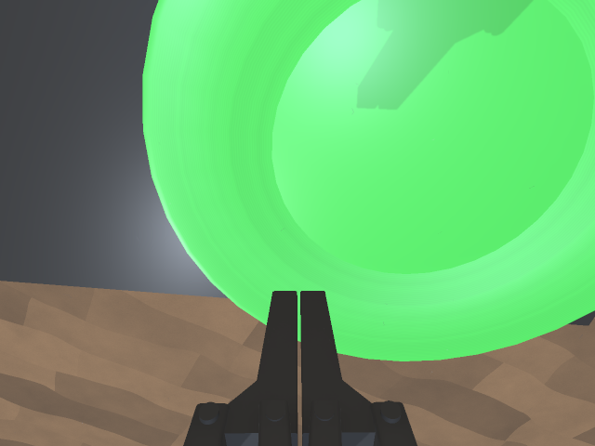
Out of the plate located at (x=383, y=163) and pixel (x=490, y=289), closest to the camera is the plate located at (x=383, y=163).
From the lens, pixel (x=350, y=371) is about 10.7 inches away.
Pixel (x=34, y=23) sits 6.3 inches from the camera.
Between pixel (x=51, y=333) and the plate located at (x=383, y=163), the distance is 10.5 inches.
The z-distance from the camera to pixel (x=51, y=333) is 10.6 inches.
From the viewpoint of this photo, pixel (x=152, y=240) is 8.6 inches away.
